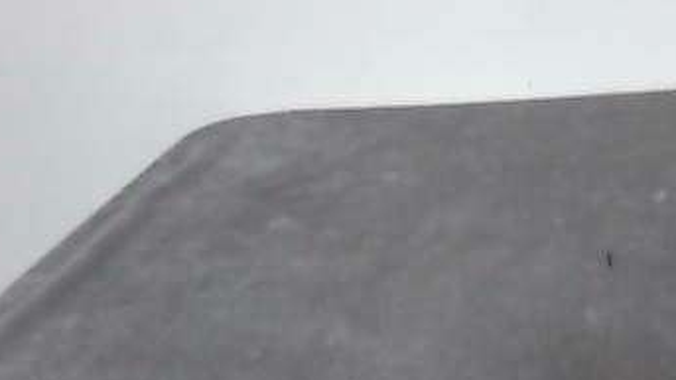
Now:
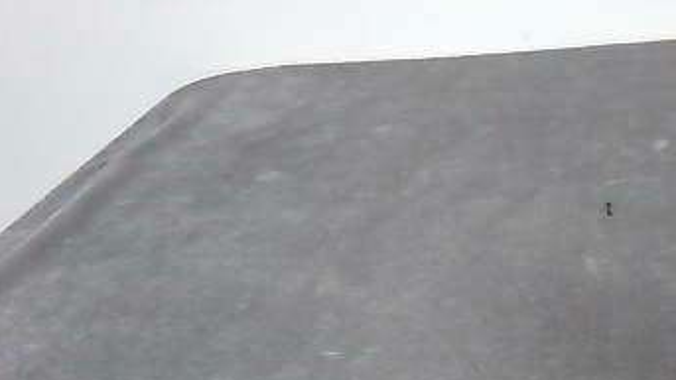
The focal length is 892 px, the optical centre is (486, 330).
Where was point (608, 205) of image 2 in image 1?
[608, 257]
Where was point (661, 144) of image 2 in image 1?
[660, 196]
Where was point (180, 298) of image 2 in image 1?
[194, 345]
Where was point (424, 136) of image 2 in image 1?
[431, 185]
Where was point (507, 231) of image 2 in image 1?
[511, 282]
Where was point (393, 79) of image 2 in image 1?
[400, 126]
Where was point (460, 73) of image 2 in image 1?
[465, 121]
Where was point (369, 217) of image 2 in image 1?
[378, 266]
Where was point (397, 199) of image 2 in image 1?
[404, 248]
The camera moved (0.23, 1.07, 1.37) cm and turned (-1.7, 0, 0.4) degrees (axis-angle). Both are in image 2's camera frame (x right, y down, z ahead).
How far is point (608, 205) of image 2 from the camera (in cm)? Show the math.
Match in image 1: (608, 257)
Lens distortion: small
Corrected for the turn = (608, 257) rotated by (1.7, 0, -0.4) degrees = (608, 229)
Shift in y = 229 - 205 = 24 px
Pixels from centre = 229 - 330 = -101 px
Depth = (focal length * move down - pixels from centre * move ahead) / shift = (892 * 1.07 - (-101) * 1.37) / 24 = (954.44 - (-138.37)) / 24 = 1092.81 / 24 = 45.5 cm
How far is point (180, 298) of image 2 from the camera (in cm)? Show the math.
Match in image 1: (194, 345)
Lens distortion: small
Corrected for the turn = (194, 345) rotated by (1.7, 0, -0.4) degrees = (194, 321)
Shift in y = 321 - 298 = 23 px
Pixels from centre = 321 - 330 = -9 px
Depth = (focal length * move down - pixels from centre * move ahead) / shift = (892 * 1.07 - (-9) * 1.37) / 23 = (954.44 - (-12.33)) / 23 = 966.77 / 23 = 42.0 cm
